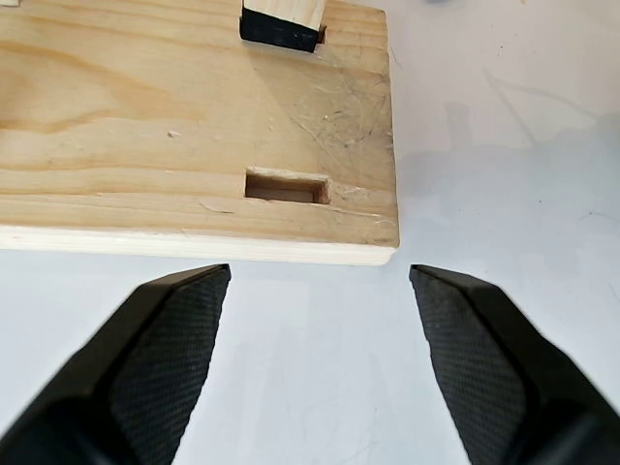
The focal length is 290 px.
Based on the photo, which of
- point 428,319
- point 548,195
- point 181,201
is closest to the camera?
point 428,319

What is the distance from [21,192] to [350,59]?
0.505 feet

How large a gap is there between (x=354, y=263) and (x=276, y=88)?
0.09 meters

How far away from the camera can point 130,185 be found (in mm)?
115

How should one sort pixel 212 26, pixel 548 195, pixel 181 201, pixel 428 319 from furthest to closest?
pixel 548 195
pixel 212 26
pixel 181 201
pixel 428 319

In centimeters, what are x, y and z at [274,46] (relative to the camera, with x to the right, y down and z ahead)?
(-2.1, -10.2, 14.4)

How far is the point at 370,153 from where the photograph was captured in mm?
139

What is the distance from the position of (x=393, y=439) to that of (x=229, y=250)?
4.41 inches

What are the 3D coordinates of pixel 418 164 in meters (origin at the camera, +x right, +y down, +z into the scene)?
(0.058, -0.051, 0.168)

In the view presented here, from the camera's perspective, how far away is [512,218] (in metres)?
0.17

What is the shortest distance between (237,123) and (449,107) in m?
0.13

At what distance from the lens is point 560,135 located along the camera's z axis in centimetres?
19.0

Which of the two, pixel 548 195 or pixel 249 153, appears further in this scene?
pixel 548 195

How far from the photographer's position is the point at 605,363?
0.510 ft

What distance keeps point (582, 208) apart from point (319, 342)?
0.588ft

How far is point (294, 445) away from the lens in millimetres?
125

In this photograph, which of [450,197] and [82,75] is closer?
[82,75]

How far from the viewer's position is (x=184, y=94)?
129 mm

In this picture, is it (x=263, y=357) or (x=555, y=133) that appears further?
(x=555, y=133)

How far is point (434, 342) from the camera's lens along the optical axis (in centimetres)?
8.4

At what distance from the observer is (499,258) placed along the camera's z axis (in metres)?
0.16

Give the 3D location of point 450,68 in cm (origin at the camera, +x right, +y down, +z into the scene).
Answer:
(8.6, -11.9, 18.8)

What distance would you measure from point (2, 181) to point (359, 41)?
170 millimetres
